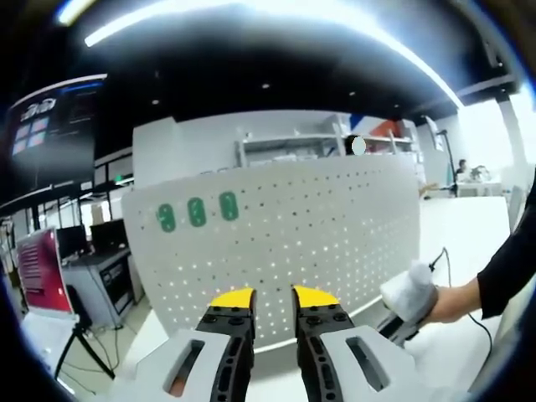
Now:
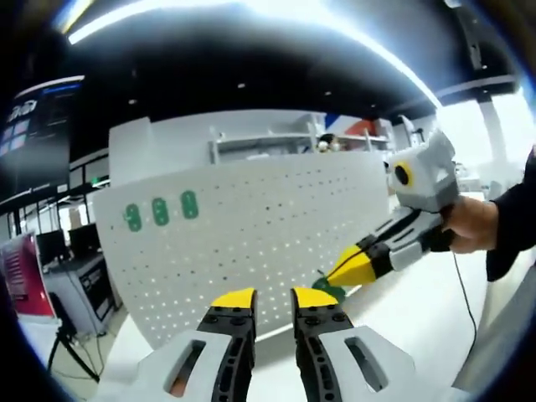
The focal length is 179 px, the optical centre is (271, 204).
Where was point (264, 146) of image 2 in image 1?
[291, 146]
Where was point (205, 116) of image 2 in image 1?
[231, 117]
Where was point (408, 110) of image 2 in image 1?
[430, 110]
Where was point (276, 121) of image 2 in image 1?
[302, 121]
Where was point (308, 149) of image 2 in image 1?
[334, 150]
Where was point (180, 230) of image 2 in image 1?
[218, 232]
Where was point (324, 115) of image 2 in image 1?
[349, 115]
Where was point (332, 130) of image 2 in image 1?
[358, 131]
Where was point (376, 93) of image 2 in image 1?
[399, 93]
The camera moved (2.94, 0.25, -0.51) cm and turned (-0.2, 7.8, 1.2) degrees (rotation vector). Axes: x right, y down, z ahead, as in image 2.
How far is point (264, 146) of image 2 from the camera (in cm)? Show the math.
In image 1: (291, 146)
Lens distortion: small
Without the rotation = (291, 146) rotated by (0.2, -7.8, -1.2) degrees = (265, 145)
Parallax in x = 265 − 264 = 1 px, too small to triangulate
Estimated depth ≈ 276.0 cm
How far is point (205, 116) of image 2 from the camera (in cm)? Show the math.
In image 1: (231, 117)
Lens distortion: too large to triangulate
Estimated depth ≈ 253.7 cm
